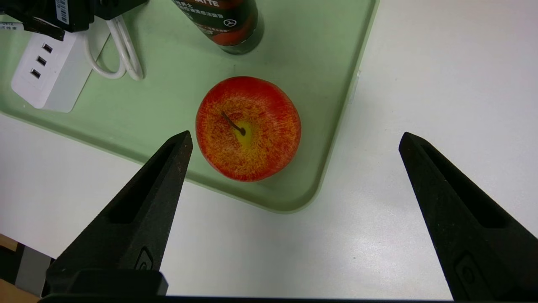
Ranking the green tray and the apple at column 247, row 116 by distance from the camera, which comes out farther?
the green tray

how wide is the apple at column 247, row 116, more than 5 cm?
yes

